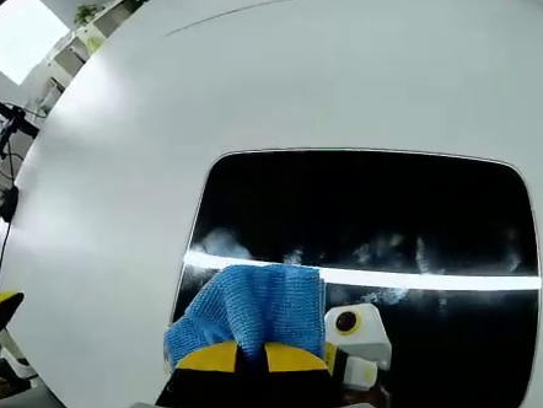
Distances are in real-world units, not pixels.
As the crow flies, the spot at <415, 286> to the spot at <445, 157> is 8.6 cm.
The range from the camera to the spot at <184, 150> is 21.3 cm.
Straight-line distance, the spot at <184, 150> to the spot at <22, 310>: 32.1 cm.
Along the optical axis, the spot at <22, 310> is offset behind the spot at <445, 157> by 6.3 cm.
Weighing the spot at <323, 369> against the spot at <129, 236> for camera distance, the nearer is the spot at <323, 369>.
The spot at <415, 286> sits 11.6 cm from the camera.
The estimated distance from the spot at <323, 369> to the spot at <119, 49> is 71.5 cm.
